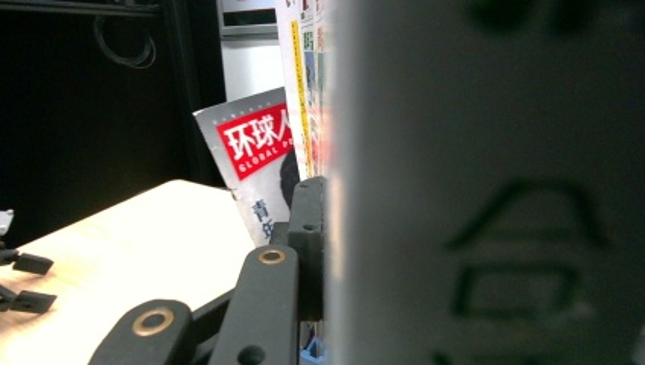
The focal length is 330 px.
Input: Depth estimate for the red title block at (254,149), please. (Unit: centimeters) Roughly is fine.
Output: I'd say 30 cm.
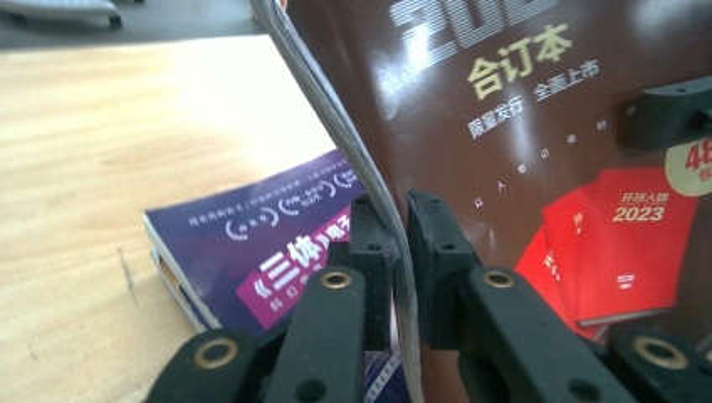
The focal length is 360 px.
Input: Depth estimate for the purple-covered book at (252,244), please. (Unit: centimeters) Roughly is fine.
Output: I'd say 18 cm.
